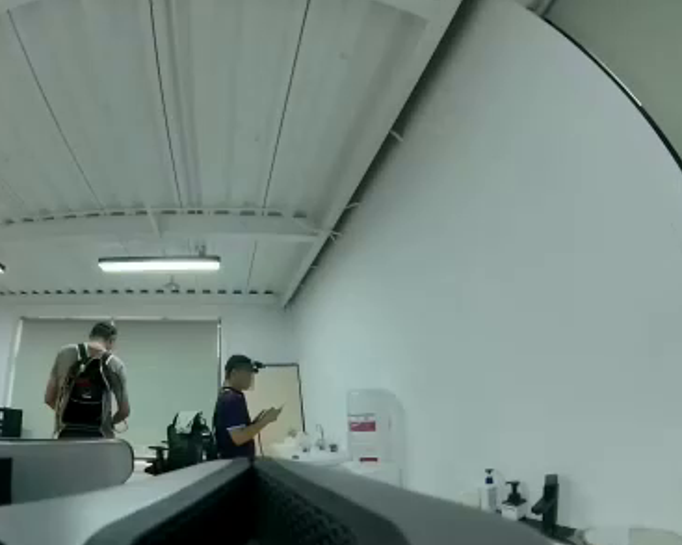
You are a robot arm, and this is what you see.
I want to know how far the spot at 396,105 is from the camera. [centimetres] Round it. The camera is 155 centimetres from the spot at 396,105.
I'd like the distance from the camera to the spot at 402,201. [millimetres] Around 1790 millimetres.
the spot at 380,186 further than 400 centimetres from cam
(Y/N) N
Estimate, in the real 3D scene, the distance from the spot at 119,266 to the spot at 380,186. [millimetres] About 2336 millimetres.
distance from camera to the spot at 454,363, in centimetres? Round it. Somewhere near 130 centimetres.
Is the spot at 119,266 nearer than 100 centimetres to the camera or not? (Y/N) N
